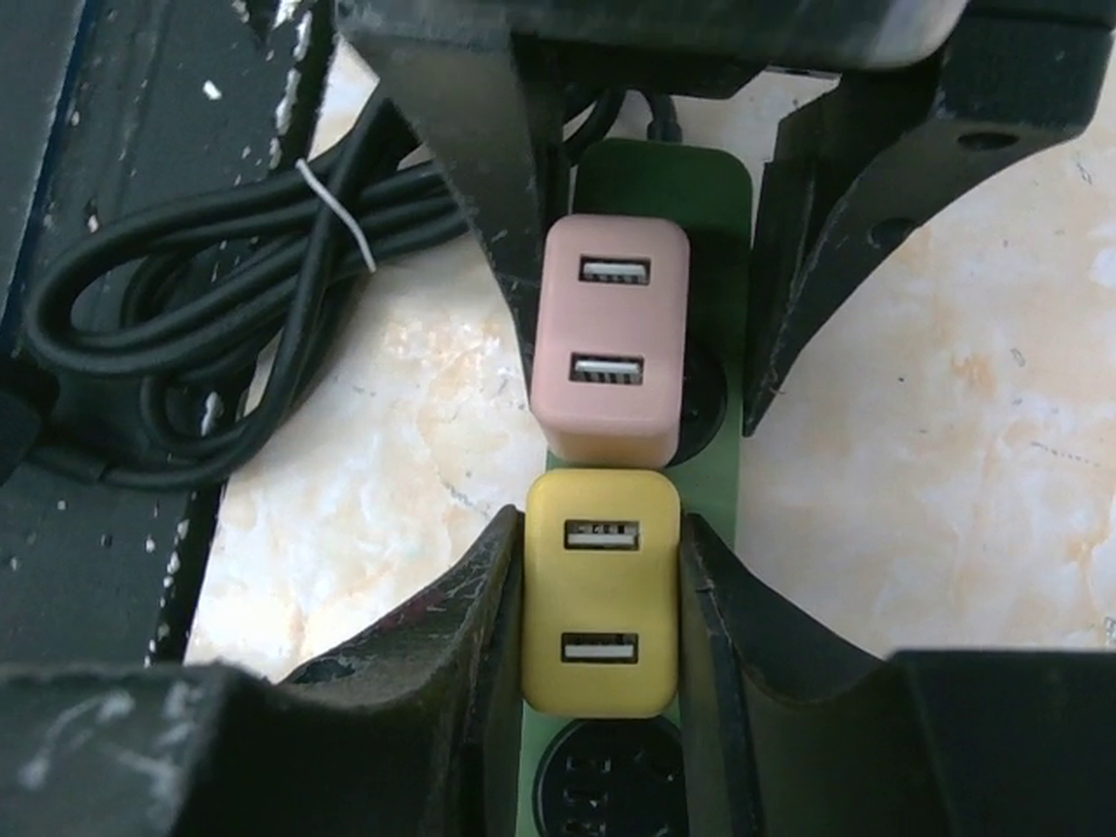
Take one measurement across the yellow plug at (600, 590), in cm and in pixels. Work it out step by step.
Physical span: about 4.0 cm
Edges: (598, 718), (603, 470)
Span in pixels = sqrt((603 - 598)^2 + (718 - 470)^2) = 248 px
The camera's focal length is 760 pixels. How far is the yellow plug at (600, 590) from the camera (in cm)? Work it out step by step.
Distance from the camera = focal length * physical span / span in pixels = 760 * 4.0 / 248 = 12.3 cm
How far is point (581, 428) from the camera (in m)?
0.126
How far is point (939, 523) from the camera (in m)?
0.223
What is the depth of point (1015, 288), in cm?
22.7
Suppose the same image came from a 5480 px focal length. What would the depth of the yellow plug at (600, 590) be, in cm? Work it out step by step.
Distance from the camera = focal length * physical span / span in pixels = 5480 * 4.0 / 248 = 88.4 cm
